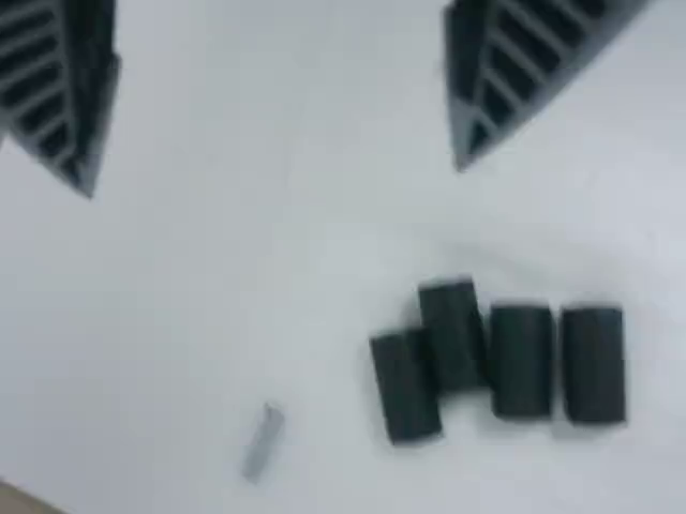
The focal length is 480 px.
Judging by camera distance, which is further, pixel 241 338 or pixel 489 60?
pixel 241 338

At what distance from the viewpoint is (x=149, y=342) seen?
29.7 cm

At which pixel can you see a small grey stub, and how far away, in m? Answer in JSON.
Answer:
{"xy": [259, 441], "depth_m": 0.295}

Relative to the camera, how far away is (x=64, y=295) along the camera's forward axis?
29.6 cm

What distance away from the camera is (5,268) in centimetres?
29.5

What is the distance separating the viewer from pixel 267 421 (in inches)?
11.68

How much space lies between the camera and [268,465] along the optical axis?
295 millimetres

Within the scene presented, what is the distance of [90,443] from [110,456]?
0.01 metres

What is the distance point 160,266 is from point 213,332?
0.174 ft

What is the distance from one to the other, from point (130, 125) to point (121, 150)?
0.66 inches

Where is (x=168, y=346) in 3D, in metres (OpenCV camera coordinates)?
(-0.115, 0.055, 0.298)

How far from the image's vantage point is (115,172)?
30.5 centimetres

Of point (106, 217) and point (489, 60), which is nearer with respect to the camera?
point (489, 60)

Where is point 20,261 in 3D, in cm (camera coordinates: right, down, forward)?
(-20.4, 0.3, 29.6)

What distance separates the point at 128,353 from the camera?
0.30 metres

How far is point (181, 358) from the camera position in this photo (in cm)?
29.8

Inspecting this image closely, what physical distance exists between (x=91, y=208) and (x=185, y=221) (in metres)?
0.06
